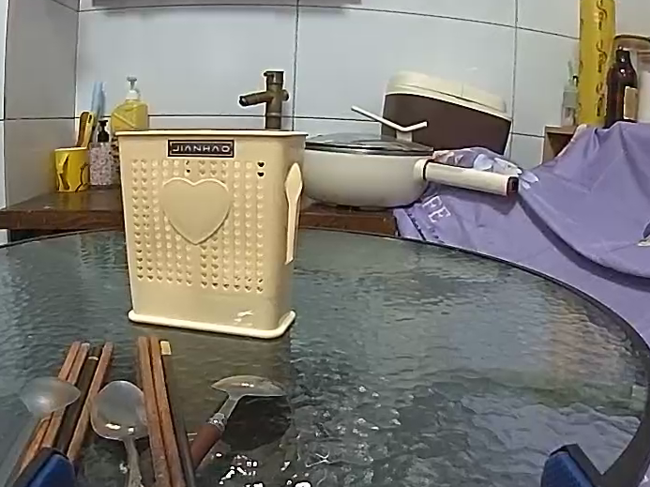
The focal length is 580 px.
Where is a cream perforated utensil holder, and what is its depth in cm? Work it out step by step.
Location: (209, 199)
Edges: (209, 330), (211, 130)
Size in the image = sqrt((211 - 209)^2 + (330 - 130)^2) = 200 px
Physical size: about 15.5 cm
Depth = focal length * physical size / size in the image = 580 * 15.5 / 200 = 45.0 cm
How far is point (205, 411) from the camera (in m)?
0.330
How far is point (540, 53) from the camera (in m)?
1.406
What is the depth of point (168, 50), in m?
1.393
